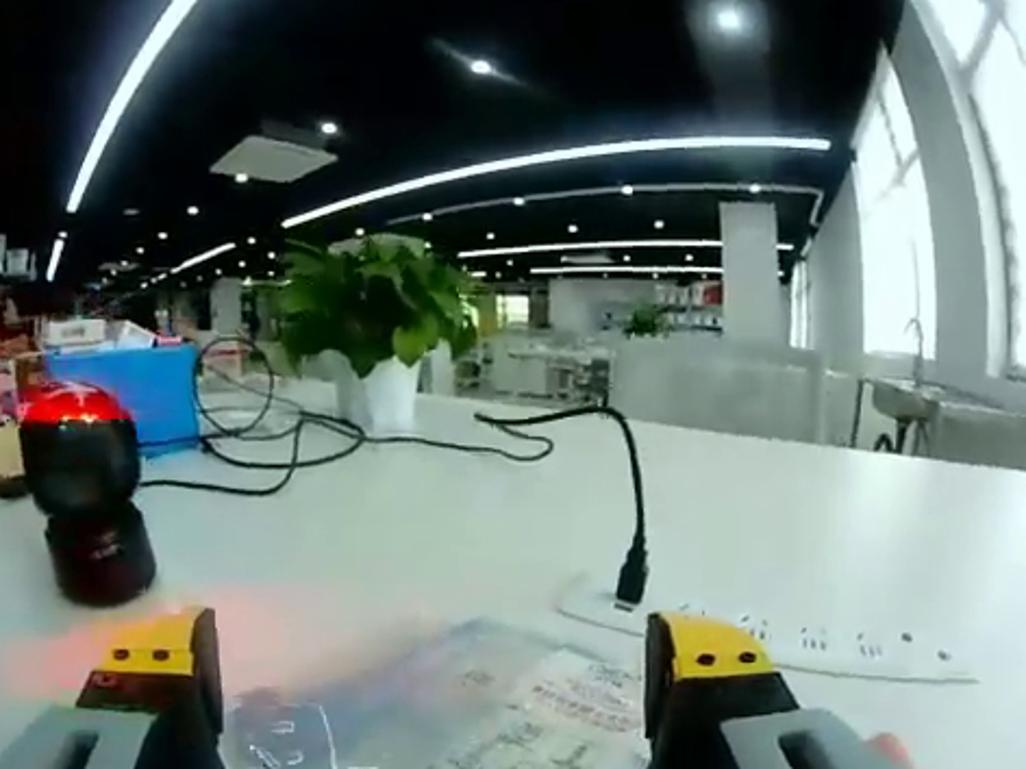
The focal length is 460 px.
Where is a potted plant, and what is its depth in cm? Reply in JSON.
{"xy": [377, 303], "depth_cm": 64.9}
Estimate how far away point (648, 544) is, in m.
0.333
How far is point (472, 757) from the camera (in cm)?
13.6
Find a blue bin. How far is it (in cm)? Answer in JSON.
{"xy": [151, 383], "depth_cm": 52.2}
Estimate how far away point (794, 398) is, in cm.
67.6
